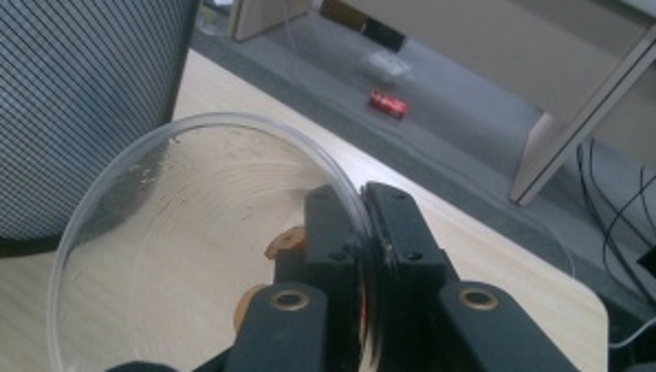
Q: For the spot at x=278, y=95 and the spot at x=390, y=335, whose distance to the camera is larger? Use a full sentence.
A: Of the spot at x=278, y=95 and the spot at x=390, y=335, the more distant from the viewpoint is the spot at x=278, y=95.
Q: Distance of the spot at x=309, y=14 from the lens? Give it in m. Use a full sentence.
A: The spot at x=309, y=14 is at a depth of 2.08 metres.
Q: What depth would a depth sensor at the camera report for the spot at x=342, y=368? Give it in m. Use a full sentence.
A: The range from the camera to the spot at x=342, y=368 is 0.08 metres.
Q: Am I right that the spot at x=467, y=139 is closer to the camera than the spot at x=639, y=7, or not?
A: No
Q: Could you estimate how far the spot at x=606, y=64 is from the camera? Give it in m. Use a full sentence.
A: The spot at x=606, y=64 lies at roughly 1.26 metres from the camera.
